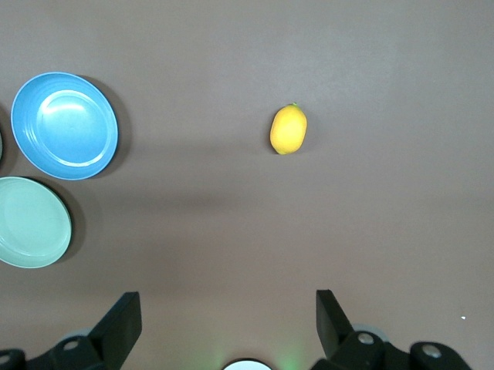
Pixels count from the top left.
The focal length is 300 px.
the lemon long side:
9.0 centimeters.
est. distance the blue plate seen at (64, 121) to the lemon seen at (289, 127):
41.8 centimeters.
the lemon width, estimated:
5.7 centimeters.
the blue plate seen at (64, 121) est. width:
19.2 centimeters.
